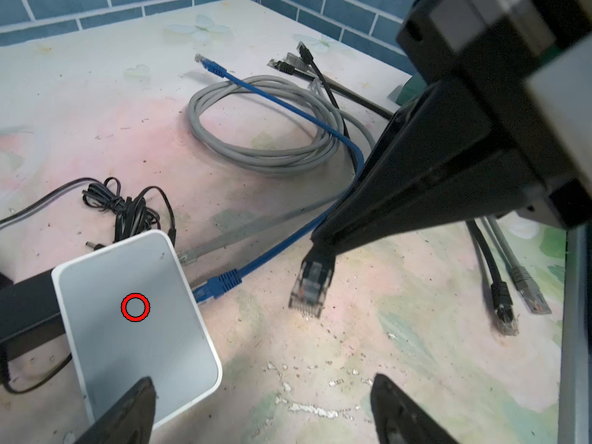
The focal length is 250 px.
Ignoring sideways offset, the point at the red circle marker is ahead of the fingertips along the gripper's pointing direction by 5.8 centimetres.
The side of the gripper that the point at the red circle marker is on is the left.
